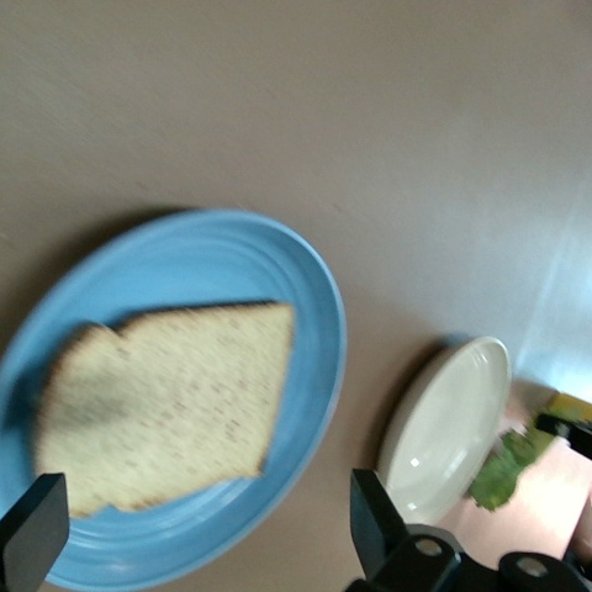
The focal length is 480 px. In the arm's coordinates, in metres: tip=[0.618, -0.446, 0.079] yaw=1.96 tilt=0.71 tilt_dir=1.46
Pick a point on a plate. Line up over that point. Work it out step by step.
Plate: at (206, 255)
Where the gripper would land: (121, 388)
Offset right in the picture ≈ 0.055 m
Offset up in the picture ≈ 0.050 m
Picture right, in the arm's axes = (cos(yaw), sin(yaw)) = (cos(1.96), sin(1.96)) = (-0.379, 0.925)
Picture up, in the arm's axes = (-sin(yaw), cos(yaw)) = (-0.925, -0.379)
Move = offset right · picture right + offset up · picture up = 0.055 · (-0.379, 0.925) + 0.050 · (-0.925, -0.379) = (-0.067, 0.032) m
New position = tip + move = (0.618, -0.446) + (-0.067, 0.032) = (0.551, -0.414) m
Length of the move = √((-0.067)² + 0.032²) = 0.074 m
Lined up before the move (within 0.02 m)? 0.074 ≥ 0.02, so no
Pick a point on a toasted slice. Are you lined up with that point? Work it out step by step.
Toasted slice: at (157, 410)
Where the gripper would land: (121, 388)
Offset right in the picture ≈ 0.017 m
Offset up in the picture ≈ -0.020 m
Picture right, in the arm's axes = (cos(yaw), sin(yaw)) = (cos(1.96), sin(1.96)) = (-0.379, 0.925)
Picture up, in the arm's axes = (-sin(yaw), cos(yaw)) = (-0.925, -0.379)
Move = offset right · picture right + offset up · picture up = 0.017 · (-0.379, 0.925) + (-0.020) · (-0.925, -0.379) = (0.012, 0.023) m
New position = tip + move = (0.618, -0.446) + (0.012, 0.023) = (0.630, -0.423) m
Length of the move = √(0.012² + 0.023²) = 0.026 m
Lined up (within 0.02 m)? 0.026 ≥ 0.02, so no
